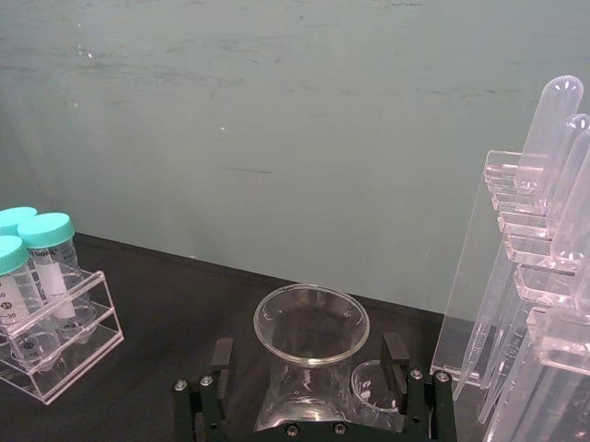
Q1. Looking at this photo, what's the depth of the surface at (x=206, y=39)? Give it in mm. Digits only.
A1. 681

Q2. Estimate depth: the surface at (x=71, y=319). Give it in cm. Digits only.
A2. 28.6

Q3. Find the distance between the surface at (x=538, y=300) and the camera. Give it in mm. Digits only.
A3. 107

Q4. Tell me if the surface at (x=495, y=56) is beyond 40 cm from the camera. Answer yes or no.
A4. yes

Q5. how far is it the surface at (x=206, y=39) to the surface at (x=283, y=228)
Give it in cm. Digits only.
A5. 41.7

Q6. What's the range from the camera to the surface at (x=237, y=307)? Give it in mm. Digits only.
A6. 369

